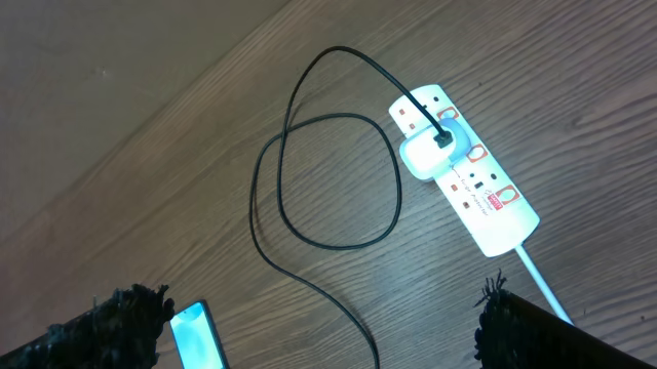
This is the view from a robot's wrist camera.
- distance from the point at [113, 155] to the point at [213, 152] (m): 0.249
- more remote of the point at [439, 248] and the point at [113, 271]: point at [113, 271]
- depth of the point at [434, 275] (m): 0.387
